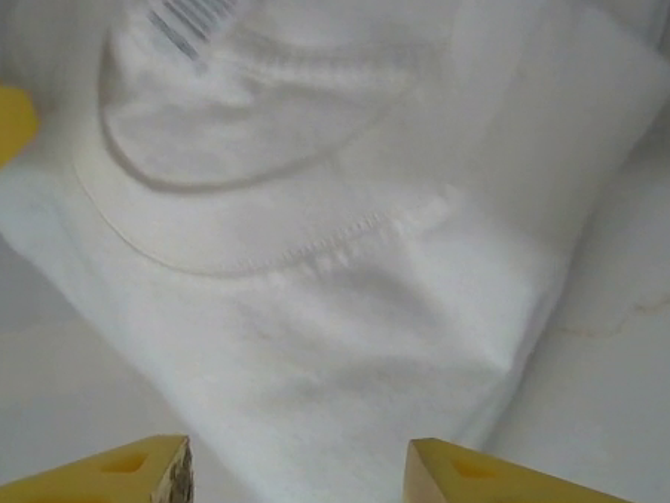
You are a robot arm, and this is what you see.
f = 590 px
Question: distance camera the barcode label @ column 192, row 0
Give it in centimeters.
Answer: approx. 16.0 cm

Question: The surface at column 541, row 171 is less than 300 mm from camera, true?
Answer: yes

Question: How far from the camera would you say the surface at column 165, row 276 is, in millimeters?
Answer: approx. 172 mm

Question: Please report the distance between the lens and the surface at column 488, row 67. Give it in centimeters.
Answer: approx. 14.4 cm

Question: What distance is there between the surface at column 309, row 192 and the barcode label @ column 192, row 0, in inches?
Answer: approx. 2.5 in

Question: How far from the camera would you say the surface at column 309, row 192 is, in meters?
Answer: approx. 0.152 m

